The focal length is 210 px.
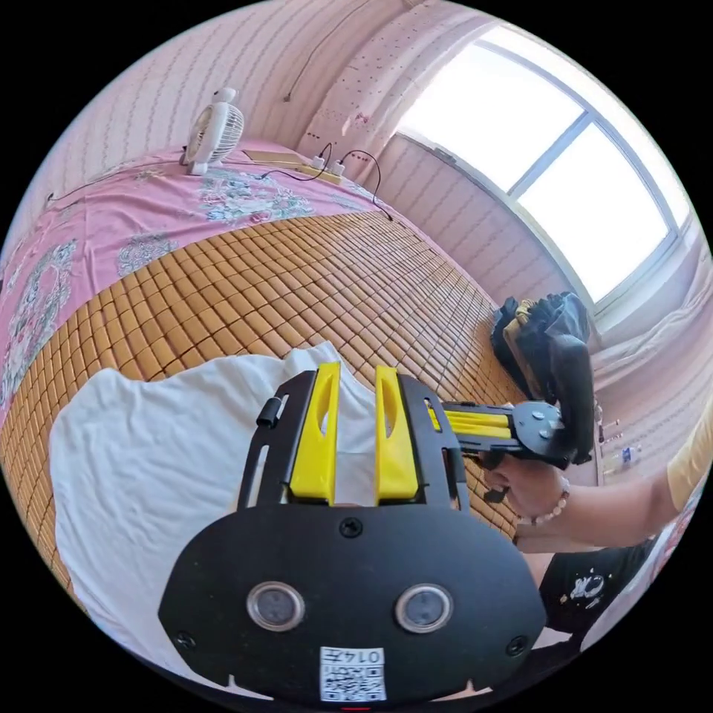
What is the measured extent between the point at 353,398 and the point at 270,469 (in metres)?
0.205

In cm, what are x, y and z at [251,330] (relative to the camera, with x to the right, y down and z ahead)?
(-13.9, -4.4, 24.8)

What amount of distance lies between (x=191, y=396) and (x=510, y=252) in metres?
1.521

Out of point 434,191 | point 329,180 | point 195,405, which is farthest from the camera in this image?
point 434,191

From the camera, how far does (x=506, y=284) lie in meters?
1.074

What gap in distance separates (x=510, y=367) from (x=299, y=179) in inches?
36.71

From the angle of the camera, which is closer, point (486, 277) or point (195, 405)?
point (195, 405)

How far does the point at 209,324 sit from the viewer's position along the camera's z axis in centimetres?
22.3

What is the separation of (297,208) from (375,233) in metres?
0.234

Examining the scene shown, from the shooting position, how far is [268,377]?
0.724 ft

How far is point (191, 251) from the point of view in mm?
252

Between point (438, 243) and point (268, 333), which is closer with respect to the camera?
point (268, 333)

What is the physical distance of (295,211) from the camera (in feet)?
1.417

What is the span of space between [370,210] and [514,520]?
99.7 centimetres

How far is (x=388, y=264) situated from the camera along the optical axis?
18.94 inches

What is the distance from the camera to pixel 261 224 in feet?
1.159

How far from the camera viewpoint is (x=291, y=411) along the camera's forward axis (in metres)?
0.086

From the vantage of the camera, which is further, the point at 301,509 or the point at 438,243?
the point at 438,243

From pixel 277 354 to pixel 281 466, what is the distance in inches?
8.06

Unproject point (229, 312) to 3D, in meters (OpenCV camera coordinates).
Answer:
(-0.172, -0.069, 0.243)

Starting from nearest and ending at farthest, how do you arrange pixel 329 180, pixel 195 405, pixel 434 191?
pixel 195 405 < pixel 329 180 < pixel 434 191

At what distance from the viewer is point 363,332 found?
33.4 cm

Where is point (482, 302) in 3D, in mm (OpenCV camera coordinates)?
(458, -228, 677)
